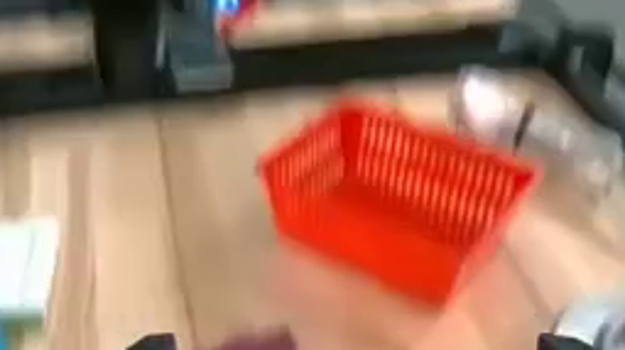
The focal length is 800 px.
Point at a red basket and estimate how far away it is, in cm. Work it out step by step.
Pixel: (398, 194)
Endpoints: (285, 141), (487, 242)
Span in the image = sqrt((487 - 285)^2 + (242 - 141)^2) = 226 px
Physical span: about 15.2 cm
Distance = focal length * physical span / span in the image = 800 * 15.2 / 226 = 53.8 cm
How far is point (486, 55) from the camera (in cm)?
71.4
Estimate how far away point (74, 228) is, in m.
0.547
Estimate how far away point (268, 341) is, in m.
0.458
